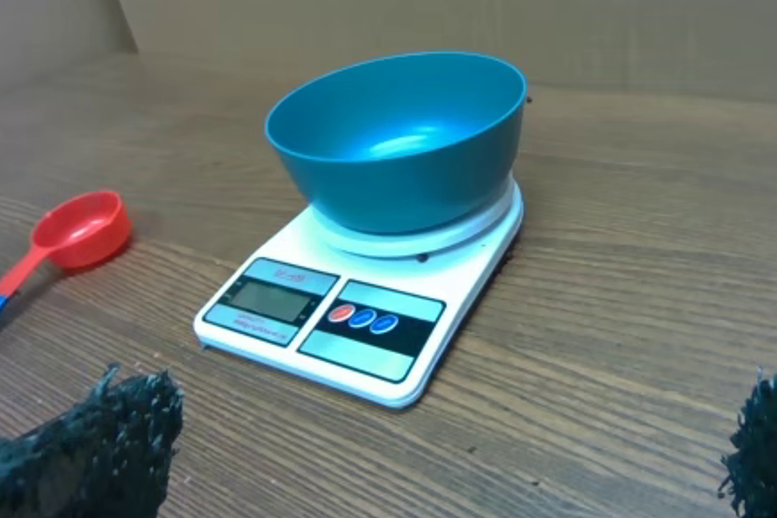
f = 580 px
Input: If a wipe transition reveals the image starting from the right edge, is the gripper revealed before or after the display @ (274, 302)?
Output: before
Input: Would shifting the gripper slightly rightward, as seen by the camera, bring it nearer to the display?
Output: no
